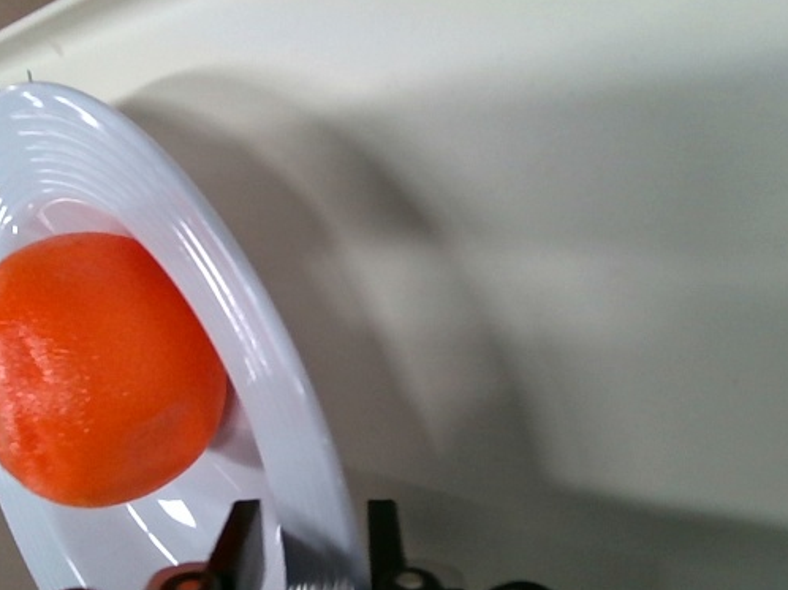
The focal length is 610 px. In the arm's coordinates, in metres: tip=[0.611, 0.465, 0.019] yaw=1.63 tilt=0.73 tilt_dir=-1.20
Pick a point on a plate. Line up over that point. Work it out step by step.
Plate: at (49, 160)
Going straight down, the gripper lands at: (349, 505)
Error right in the image ≈ -0.068 m
Error up in the image ≈ 0.096 m
Image right, in the arm's axes = (cos(yaw), sin(yaw)) = (cos(1.63), sin(1.63)) = (-0.059, 0.998)
Image up, in the arm's axes = (-sin(yaw), cos(yaw)) = (-0.998, -0.059)
Move = error right * image right + error up * image up = -0.068 * (-0.059, 0.998) + 0.096 * (-0.998, -0.059) = (-0.092, -0.074) m
Goal = tip + move = (0.611, 0.465) + (-0.092, -0.074) = (0.519, 0.391) m
Length of the move = sqrt((-0.092)^2 + (-0.074)^2) = 0.118 m
Lined up before moving (within 0.02 m)? 0.118 >= 0.02, so no
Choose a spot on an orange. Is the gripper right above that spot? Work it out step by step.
Orange: at (94, 374)
Going straight down, the gripper lands at: (349, 505)
Error right in the image ≈ -0.033 m
Error up in the image ≈ 0.050 m
Image right, in the arm's axes = (cos(yaw), sin(yaw)) = (cos(1.63), sin(1.63)) = (-0.059, 0.998)
Image up, in the arm's axes = (-sin(yaw), cos(yaw)) = (-0.998, -0.059)
Move = error right * image right + error up * image up = -0.033 * (-0.059, 0.998) + 0.050 * (-0.998, -0.059) = (-0.048, -0.036) m
Goal = tip + move = (0.611, 0.465) + (-0.048, -0.036) = (0.563, 0.429) m
Length of the move = sqrt((-0.048)^2 + (-0.036)^2) = 0.060 m
Lined up (within 0.02 m)? 0.060 >= 0.02, so no
